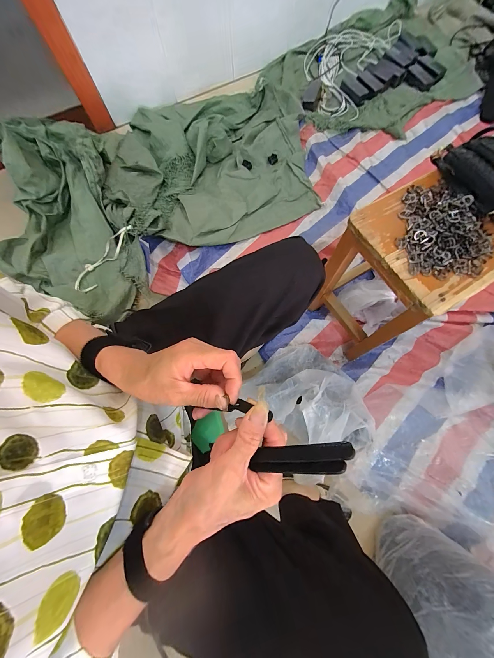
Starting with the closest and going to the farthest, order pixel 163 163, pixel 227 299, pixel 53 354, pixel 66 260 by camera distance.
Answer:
pixel 53 354 < pixel 227 299 < pixel 66 260 < pixel 163 163

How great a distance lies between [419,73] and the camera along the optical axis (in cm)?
104.9

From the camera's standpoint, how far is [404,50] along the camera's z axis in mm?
1082

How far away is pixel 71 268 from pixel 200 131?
0.665 m

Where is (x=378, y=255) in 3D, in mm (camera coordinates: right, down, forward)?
(224, -125, 415)

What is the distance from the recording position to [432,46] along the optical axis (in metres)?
1.090

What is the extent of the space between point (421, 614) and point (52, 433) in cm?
66.8

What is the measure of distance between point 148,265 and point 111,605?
0.731m

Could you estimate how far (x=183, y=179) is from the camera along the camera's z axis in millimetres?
918

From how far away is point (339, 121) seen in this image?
3.288 feet

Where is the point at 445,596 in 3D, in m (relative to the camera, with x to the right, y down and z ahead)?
(0.351, 0.473, 0.428)

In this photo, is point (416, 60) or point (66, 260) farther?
point (416, 60)

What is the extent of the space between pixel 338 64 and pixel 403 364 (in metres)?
1.356

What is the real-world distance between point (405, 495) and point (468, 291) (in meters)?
0.533

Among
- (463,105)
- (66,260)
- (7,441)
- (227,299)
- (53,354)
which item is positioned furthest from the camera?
(463,105)

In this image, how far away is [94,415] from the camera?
233mm

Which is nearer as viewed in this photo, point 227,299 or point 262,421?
point 262,421

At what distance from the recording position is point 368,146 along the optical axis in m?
0.976

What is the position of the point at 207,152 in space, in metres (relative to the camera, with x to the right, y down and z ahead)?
(-0.153, -0.679, 0.929)

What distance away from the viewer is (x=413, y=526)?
566 mm

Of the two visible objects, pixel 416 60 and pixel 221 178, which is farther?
pixel 416 60

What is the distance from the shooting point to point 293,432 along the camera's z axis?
25.37 inches

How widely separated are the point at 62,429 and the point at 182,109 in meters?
1.277
